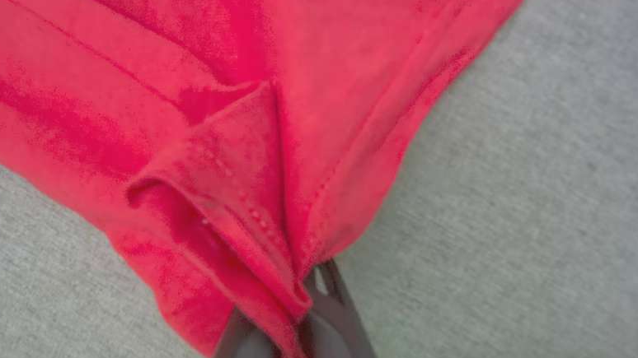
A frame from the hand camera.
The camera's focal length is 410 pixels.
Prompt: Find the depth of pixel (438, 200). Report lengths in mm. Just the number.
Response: 135

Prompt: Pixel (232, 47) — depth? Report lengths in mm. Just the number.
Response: 135

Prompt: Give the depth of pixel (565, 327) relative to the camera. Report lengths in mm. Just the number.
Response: 134

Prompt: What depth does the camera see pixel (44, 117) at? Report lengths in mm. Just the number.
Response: 129

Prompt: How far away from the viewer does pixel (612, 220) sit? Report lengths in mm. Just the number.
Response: 137

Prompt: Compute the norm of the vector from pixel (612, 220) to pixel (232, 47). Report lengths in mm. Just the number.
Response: 137

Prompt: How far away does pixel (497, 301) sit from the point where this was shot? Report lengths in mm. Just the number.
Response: 134

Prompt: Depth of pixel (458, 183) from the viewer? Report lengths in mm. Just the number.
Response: 135

